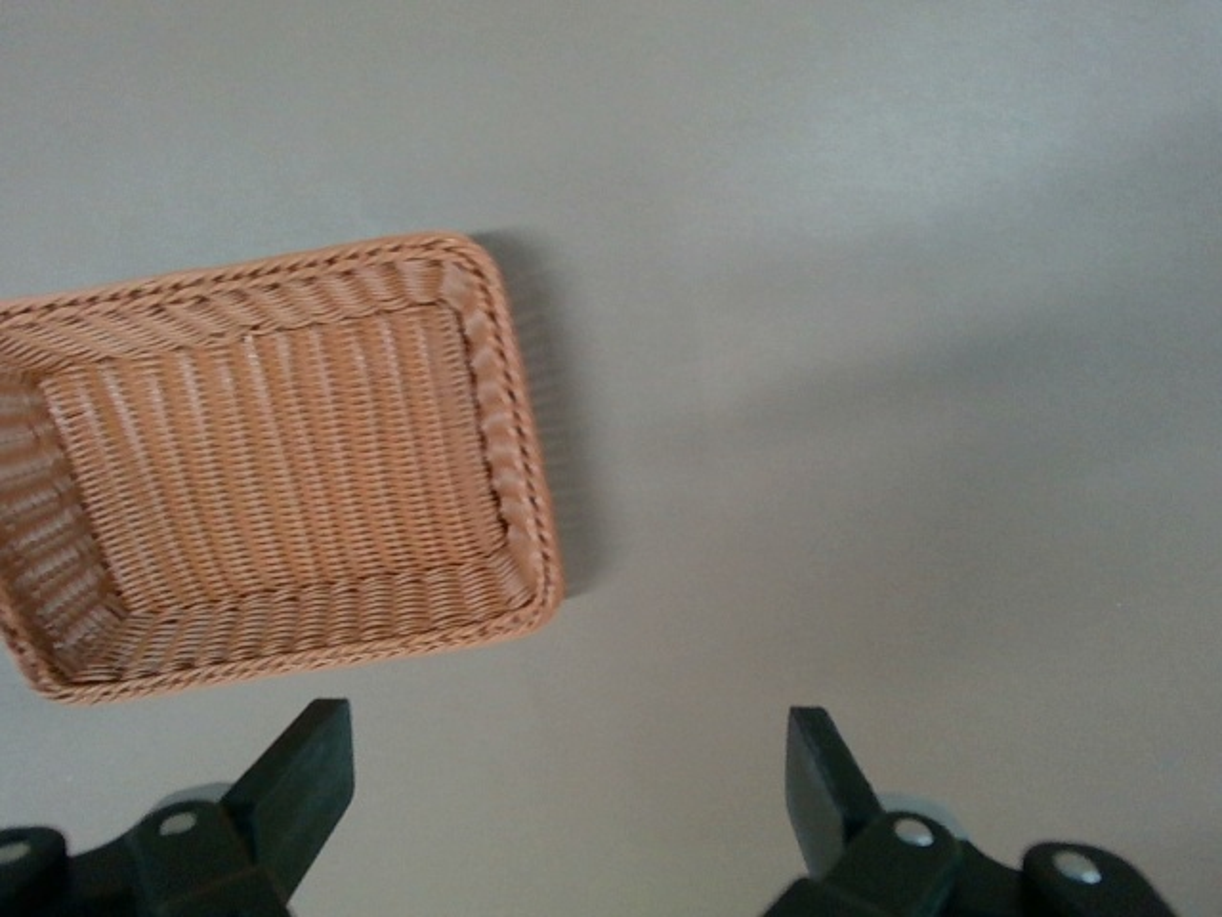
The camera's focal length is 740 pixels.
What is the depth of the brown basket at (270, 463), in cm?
44.4
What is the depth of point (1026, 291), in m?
0.488
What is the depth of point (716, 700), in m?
0.545
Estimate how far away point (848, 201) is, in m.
0.471
